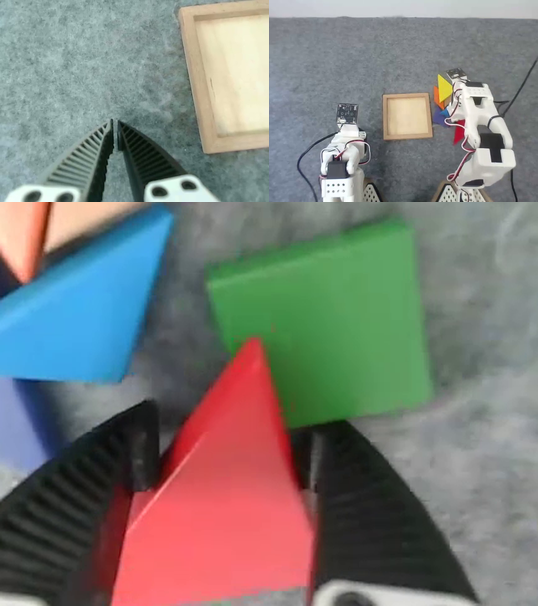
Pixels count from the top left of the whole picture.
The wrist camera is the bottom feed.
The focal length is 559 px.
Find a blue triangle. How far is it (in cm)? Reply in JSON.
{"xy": [61, 314], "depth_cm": 9.6}
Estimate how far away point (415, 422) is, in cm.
11.7
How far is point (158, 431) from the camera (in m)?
0.115
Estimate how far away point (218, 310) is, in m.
0.098
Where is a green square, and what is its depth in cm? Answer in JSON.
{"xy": [328, 326], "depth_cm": 10.0}
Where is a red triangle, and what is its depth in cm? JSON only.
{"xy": [222, 520], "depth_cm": 11.6}
